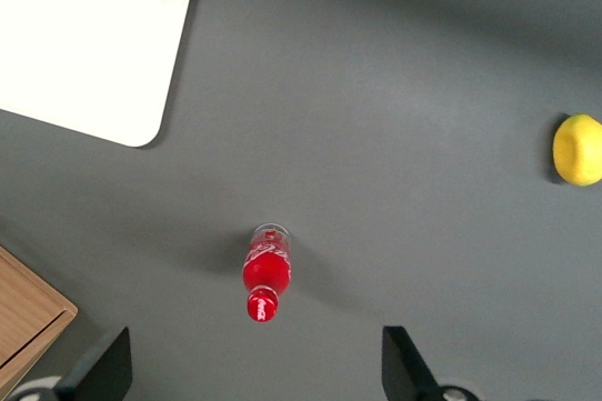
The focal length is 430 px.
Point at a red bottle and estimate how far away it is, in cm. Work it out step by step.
Pixel: (267, 266)
Endpoints: (242, 272), (290, 272)
Apparent span = 290 - 242 = 48 px
Physical span ≈ 5.1 cm
Depth = focal length · physical span / apparent span = 430 · 5.1 / 48 = 45.7 cm
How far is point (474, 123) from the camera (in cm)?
53.8
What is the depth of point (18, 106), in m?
0.543
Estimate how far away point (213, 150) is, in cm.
55.1
